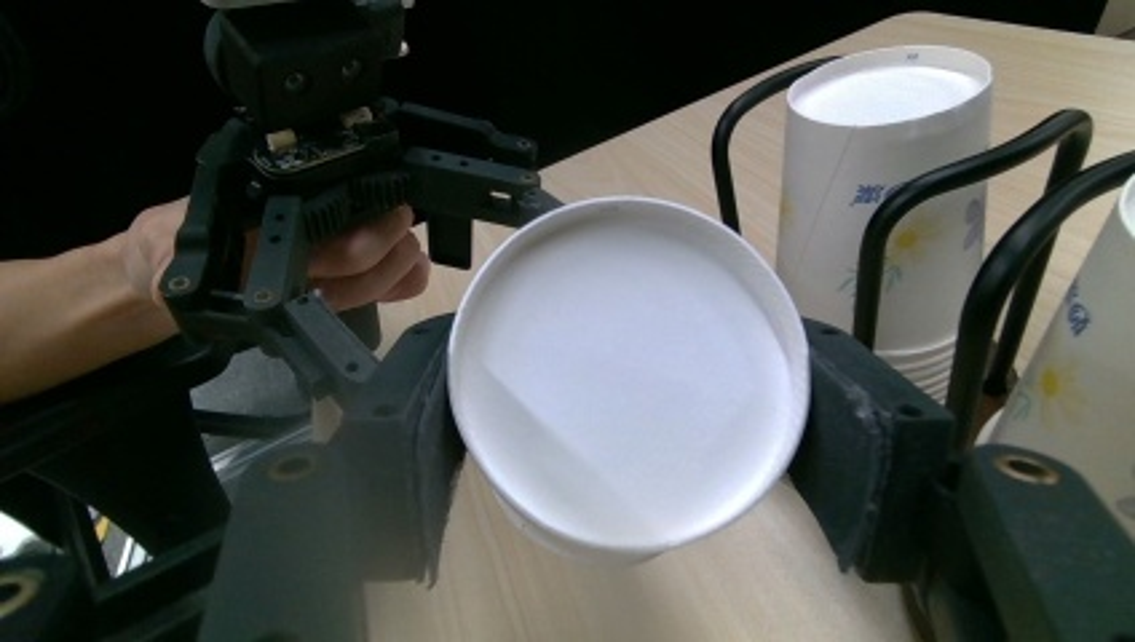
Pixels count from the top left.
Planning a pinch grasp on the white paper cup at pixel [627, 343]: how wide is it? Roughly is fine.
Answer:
Approximately 2 inches
